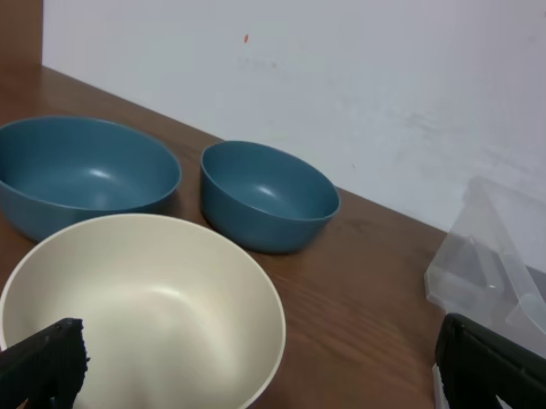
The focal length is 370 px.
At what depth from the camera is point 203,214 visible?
42.7 cm

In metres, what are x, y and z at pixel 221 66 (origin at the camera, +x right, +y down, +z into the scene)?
(-0.081, -0.215, 0.571)

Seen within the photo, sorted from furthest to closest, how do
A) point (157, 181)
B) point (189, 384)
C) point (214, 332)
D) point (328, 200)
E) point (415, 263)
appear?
point (415, 263) > point (328, 200) > point (157, 181) > point (214, 332) > point (189, 384)

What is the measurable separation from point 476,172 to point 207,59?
0.441 m

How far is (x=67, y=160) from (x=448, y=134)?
504 millimetres

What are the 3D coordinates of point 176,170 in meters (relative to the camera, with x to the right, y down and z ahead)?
(-0.096, -0.033, 0.365)

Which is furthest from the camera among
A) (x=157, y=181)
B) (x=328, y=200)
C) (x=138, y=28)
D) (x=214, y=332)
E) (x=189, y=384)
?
(x=138, y=28)

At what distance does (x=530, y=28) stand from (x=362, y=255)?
13.84 inches

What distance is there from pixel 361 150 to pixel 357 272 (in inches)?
8.75

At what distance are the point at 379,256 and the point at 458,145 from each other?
21.3 centimetres

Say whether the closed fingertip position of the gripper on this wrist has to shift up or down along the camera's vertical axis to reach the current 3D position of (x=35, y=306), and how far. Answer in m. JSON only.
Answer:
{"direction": "down", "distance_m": 0.030}

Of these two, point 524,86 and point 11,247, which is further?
point 524,86

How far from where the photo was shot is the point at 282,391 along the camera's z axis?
0.275m

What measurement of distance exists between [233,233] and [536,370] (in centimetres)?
33.0

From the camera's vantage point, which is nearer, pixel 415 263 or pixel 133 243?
pixel 133 243

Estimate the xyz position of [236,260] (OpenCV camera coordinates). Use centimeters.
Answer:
(-2.9, 4.3, 28.4)

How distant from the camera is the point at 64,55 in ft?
2.028

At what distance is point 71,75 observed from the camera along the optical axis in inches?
24.91

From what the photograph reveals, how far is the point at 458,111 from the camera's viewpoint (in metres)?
0.530

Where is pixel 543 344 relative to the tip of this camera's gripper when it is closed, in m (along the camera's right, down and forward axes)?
(0.162, 0.047, 0.125)

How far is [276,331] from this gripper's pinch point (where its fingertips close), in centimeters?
15.7

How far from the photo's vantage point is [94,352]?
24.1 centimetres

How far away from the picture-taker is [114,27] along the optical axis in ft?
1.901

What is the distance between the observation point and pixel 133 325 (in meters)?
0.268

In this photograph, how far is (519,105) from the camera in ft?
1.677

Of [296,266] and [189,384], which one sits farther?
[296,266]

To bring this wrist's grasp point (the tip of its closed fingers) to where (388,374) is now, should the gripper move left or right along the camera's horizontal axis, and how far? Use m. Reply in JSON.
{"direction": "right", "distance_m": 0.106}
